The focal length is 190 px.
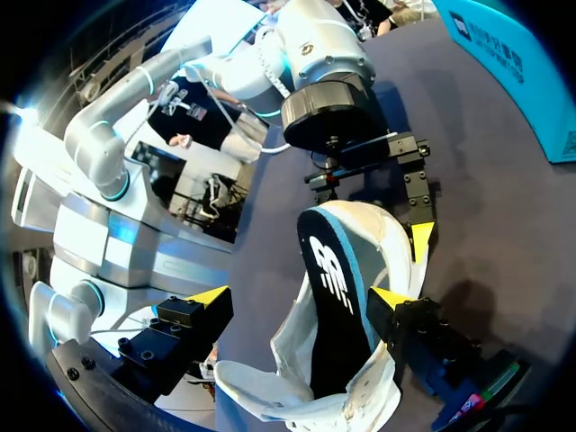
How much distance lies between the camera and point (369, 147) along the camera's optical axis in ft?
0.49

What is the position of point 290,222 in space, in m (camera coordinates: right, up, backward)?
(-0.019, -0.002, -0.339)

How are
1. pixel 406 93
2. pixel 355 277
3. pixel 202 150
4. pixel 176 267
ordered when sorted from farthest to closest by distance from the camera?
pixel 202 150, pixel 176 267, pixel 406 93, pixel 355 277

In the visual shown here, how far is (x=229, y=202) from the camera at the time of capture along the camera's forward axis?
215.0 centimetres

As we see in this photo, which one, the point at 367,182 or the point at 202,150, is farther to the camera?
the point at 202,150

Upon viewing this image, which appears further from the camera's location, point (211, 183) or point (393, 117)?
point (211, 183)

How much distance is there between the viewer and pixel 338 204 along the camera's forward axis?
12.4 cm

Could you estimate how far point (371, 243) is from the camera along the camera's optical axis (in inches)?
4.37

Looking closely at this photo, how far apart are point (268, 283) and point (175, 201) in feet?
8.33

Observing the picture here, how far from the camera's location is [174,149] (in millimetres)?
2087

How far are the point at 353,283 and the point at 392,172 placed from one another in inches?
7.00

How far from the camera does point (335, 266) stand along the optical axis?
0.372ft

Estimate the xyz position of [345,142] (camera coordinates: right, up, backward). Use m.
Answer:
(0.038, 0.068, -0.151)

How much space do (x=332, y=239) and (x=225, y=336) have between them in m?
0.44

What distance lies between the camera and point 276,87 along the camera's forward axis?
0.20 meters

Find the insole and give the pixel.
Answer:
(331, 306)

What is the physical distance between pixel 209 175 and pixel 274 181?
2.52 m

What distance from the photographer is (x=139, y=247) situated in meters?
0.46
